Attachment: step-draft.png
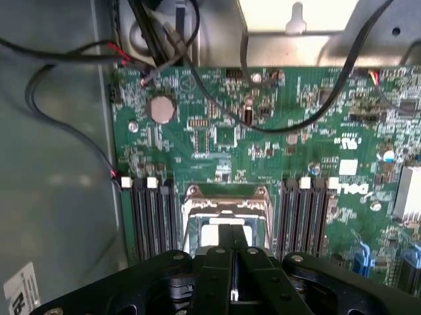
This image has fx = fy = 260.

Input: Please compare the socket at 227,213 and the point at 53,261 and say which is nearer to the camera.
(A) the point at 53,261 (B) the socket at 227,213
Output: A
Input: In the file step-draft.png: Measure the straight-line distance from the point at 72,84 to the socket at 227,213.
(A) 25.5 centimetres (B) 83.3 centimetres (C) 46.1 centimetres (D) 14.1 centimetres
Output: D
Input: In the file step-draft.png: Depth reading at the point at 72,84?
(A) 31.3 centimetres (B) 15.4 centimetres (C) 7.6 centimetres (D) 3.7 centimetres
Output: B
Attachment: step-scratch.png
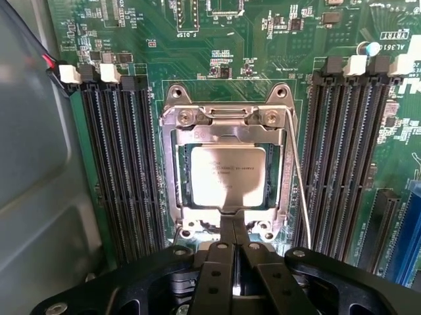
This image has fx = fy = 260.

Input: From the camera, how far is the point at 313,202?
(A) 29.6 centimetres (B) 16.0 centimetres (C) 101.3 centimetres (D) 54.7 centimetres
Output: B
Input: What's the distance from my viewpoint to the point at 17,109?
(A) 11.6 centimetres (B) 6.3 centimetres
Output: A
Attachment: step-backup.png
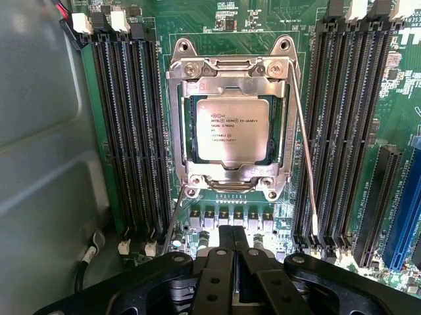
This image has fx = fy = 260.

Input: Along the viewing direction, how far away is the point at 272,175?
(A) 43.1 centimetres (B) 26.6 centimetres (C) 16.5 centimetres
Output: C
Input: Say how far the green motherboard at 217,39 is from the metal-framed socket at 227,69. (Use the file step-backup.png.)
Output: 1.8 centimetres
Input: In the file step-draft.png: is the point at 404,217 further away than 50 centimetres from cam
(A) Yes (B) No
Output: B
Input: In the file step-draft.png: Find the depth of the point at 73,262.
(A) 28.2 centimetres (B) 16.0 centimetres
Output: B
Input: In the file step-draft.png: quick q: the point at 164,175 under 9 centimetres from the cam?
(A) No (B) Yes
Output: A
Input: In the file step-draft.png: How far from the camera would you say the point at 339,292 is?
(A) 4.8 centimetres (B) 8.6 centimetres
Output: B
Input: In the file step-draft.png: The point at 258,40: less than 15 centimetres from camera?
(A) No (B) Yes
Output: A
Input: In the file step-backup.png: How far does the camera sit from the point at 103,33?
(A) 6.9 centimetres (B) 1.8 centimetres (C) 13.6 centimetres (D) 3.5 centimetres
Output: C
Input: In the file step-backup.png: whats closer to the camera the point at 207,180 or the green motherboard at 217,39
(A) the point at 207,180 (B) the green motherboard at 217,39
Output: B
